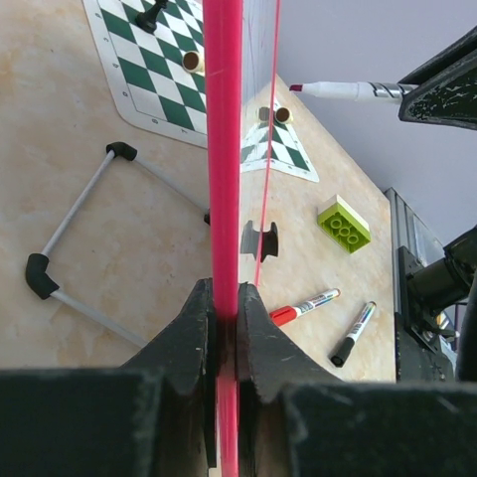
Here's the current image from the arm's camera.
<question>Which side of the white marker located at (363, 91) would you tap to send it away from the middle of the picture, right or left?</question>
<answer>Left</answer>
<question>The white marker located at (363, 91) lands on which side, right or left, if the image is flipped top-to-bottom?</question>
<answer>Right</answer>
